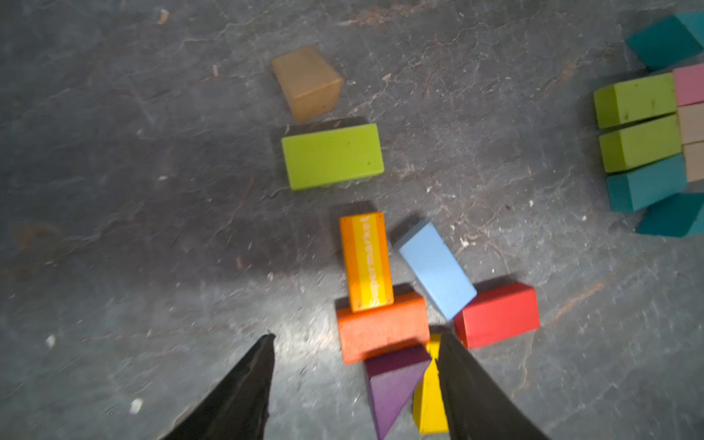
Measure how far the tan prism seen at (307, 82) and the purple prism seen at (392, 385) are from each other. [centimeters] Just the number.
17.1

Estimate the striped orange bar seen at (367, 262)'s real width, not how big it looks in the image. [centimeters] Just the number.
2.8

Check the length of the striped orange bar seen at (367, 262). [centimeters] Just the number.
5.8

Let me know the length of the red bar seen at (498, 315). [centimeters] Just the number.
6.4

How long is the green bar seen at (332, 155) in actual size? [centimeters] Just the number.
5.9

